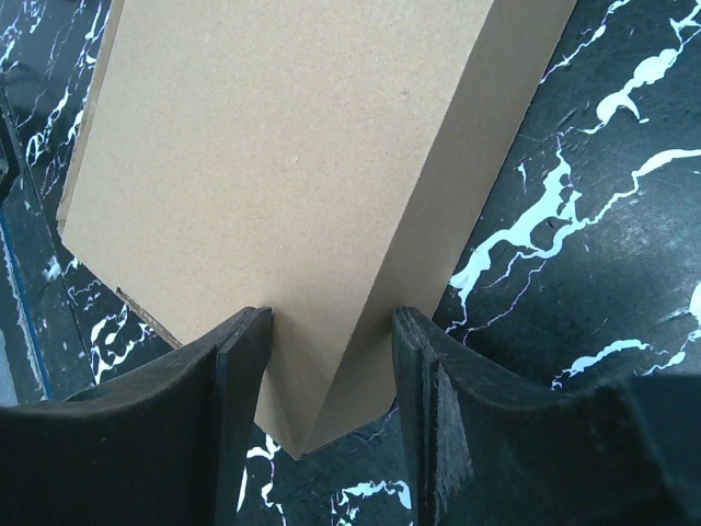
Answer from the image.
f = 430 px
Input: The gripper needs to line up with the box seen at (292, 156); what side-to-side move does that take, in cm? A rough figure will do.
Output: left by 1 centimetre
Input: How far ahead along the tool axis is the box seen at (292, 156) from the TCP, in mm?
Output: 37 millimetres
